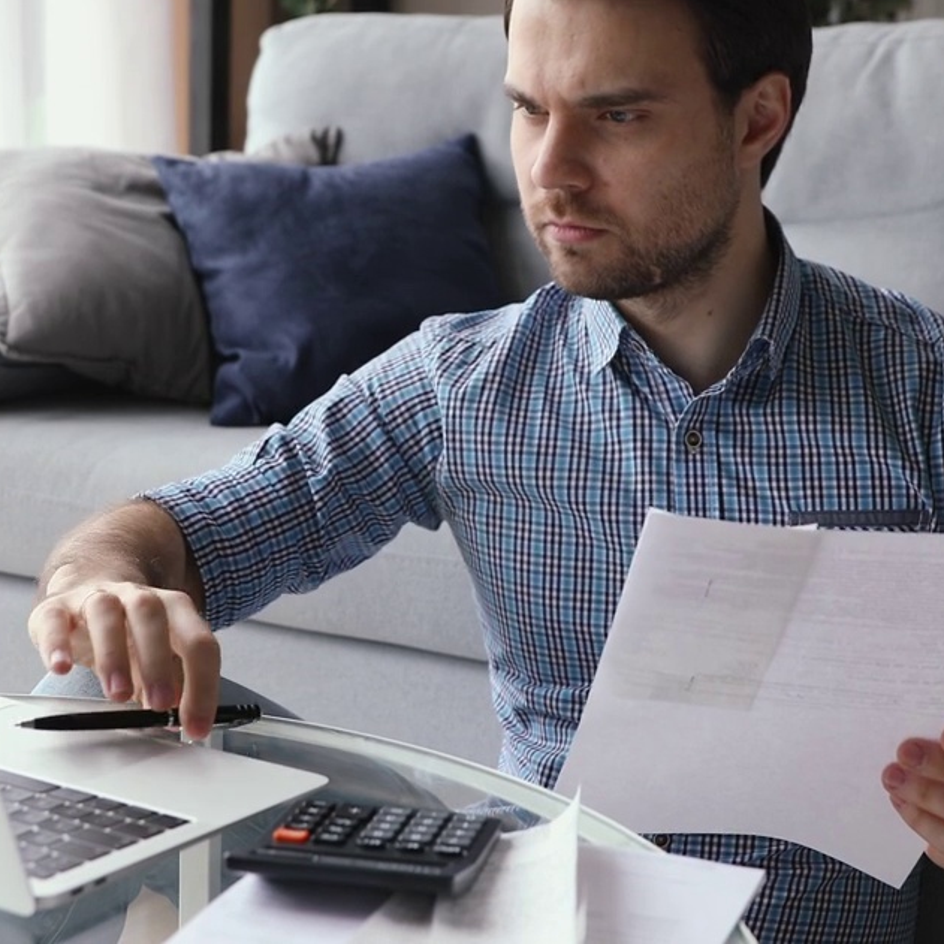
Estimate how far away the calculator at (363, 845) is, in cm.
79.6
